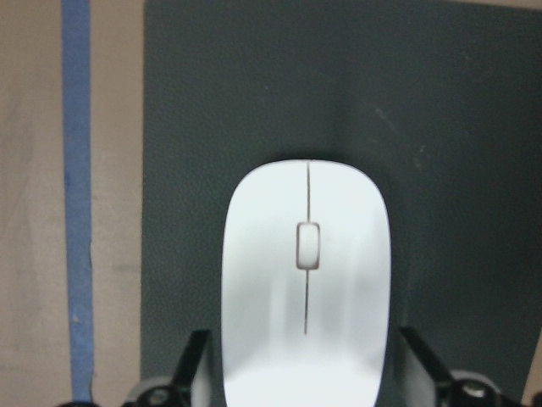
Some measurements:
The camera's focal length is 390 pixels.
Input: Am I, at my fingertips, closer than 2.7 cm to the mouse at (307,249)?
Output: no
